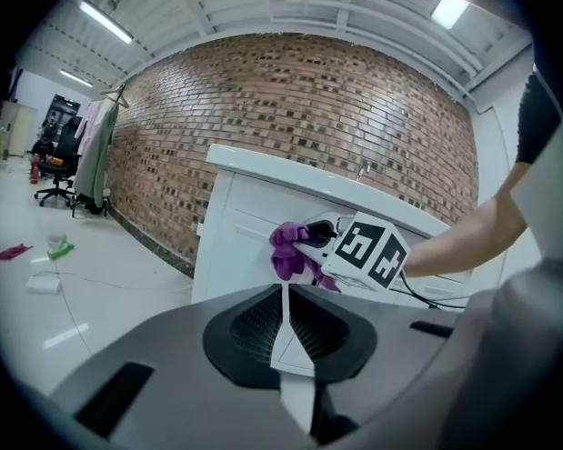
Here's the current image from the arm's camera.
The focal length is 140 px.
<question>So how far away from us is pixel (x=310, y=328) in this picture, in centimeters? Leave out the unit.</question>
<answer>8.1</answer>
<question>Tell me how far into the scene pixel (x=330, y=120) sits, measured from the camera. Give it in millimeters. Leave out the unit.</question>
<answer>696</answer>
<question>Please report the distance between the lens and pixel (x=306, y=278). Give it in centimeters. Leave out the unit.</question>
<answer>32.6</answer>
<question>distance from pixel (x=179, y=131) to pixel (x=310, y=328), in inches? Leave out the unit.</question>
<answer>55.9</answer>
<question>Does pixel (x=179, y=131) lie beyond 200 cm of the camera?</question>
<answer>No</answer>
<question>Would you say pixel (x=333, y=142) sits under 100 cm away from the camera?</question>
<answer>Yes</answer>
